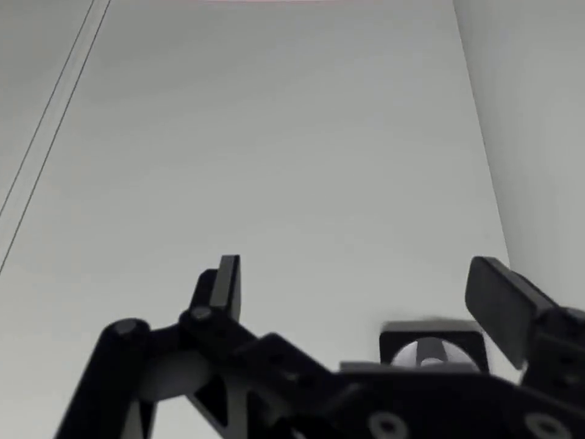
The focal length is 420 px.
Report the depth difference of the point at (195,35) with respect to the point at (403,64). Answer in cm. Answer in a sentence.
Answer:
The range offset of the point at (195,35) beyond the point at (403,64) is 14.2 cm.
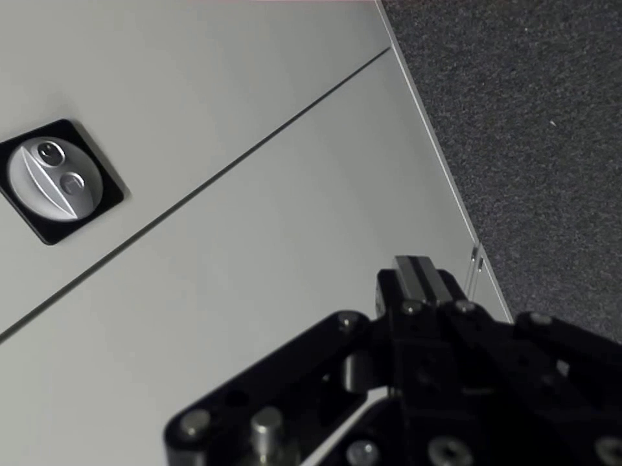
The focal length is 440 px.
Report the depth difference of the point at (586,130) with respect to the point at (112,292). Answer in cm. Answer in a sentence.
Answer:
The range offset of the point at (586,130) beyond the point at (112,292) is 66.4 cm.
